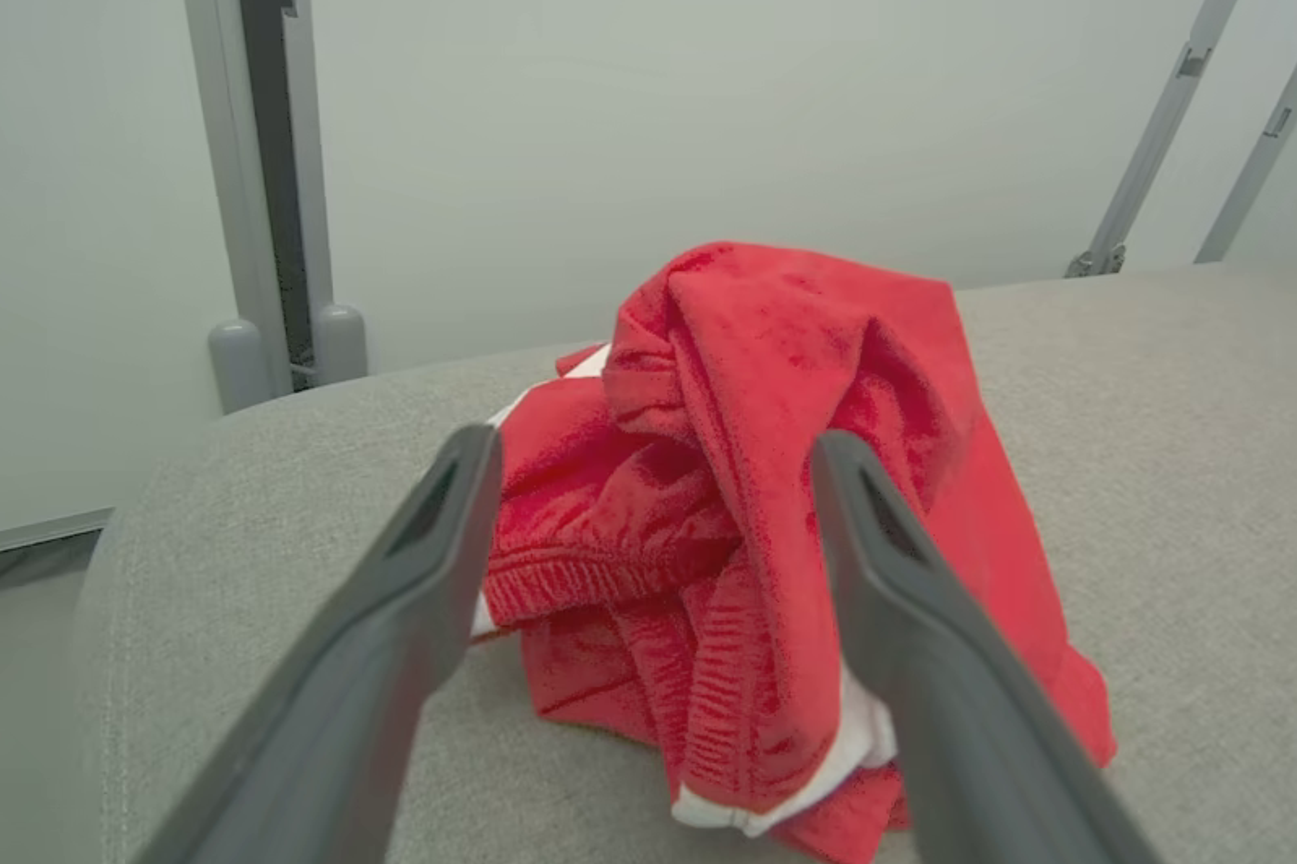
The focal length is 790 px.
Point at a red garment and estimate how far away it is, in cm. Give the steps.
Position in the image: (659, 585)
Edges: (739, 244), (814, 768)
Apparent size = √((814 - 739)² + (768 - 244)²) = 529 px
Actual size ≈ 11.9 cm
Distance from the camera = focal length × actual size / apparent size = 790 × 11.9 / 529 = 17.8 cm
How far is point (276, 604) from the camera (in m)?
0.277
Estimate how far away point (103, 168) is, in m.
0.520
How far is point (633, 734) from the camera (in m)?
0.222
